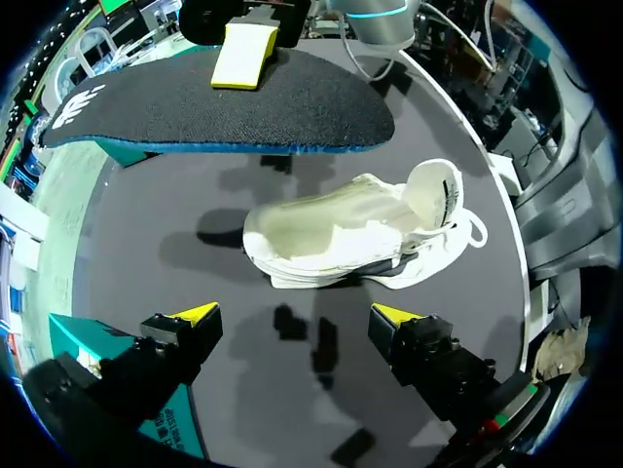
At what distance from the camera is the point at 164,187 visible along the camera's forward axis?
0.330 metres

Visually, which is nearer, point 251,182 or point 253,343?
point 253,343

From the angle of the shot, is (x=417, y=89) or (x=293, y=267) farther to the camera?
(x=417, y=89)

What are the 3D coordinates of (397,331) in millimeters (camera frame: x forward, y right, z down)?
(77, 41, 43)

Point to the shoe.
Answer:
(360,229)

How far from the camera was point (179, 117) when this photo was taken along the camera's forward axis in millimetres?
61

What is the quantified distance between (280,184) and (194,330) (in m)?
0.268

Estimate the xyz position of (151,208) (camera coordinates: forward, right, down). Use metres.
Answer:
(0.317, -0.298, -0.049)

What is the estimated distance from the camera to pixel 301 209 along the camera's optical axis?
7.73 inches

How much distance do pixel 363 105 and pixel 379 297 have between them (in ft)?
0.741

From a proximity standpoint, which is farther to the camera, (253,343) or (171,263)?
(171,263)

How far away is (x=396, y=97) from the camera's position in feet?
1.268

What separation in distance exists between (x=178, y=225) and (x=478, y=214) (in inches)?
20.81

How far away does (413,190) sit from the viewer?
0.163m

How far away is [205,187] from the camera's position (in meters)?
0.320

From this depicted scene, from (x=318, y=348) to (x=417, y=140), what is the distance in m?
0.397

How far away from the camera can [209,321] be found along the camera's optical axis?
0.274ft

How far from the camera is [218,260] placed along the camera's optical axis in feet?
0.904
